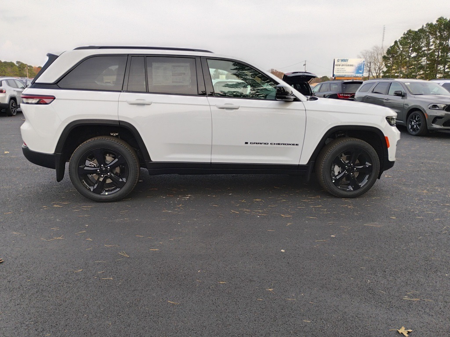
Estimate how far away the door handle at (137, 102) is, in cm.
402.6
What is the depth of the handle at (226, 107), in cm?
415.7
